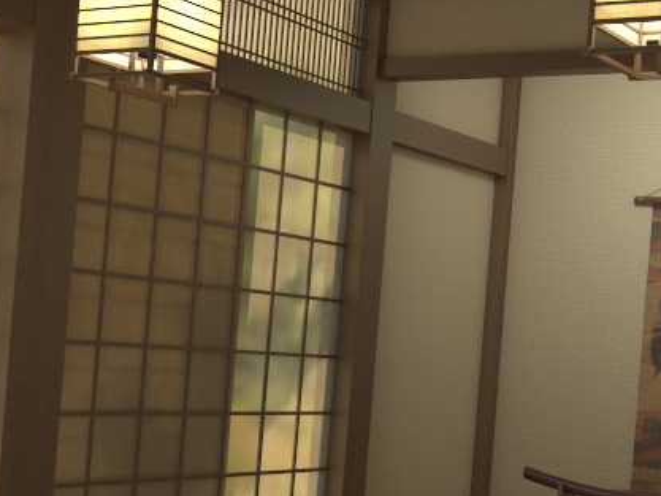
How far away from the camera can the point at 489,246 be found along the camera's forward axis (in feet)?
24.3

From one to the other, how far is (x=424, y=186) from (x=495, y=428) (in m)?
1.43

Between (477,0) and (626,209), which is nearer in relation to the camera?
(477,0)

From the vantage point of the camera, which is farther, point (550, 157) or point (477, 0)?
point (550, 157)

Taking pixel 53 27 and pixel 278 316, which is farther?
pixel 278 316

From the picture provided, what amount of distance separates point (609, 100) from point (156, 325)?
9.95 ft

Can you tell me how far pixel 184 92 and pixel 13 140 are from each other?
166 centimetres

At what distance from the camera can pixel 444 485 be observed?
7093mm

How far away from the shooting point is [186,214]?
5.37 meters

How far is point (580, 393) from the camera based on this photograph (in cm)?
712

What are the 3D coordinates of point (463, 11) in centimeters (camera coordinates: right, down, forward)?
(58, -102, 615)

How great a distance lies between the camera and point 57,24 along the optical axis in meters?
4.65

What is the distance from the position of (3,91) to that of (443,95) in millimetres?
2831

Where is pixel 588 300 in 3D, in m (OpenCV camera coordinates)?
(1.32, 0.27, 7.15)

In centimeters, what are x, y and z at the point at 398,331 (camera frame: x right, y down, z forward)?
(32, 40, 666)

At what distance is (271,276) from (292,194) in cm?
37

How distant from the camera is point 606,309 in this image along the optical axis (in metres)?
7.09

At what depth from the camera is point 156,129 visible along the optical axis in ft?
17.1

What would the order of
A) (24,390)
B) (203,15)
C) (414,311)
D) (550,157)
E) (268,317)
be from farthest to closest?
(550,157) > (414,311) > (268,317) > (24,390) > (203,15)

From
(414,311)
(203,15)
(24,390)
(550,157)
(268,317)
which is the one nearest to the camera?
(203,15)

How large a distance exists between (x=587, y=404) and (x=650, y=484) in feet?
1.69

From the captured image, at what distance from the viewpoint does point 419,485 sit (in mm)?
6879

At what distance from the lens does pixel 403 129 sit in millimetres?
6504
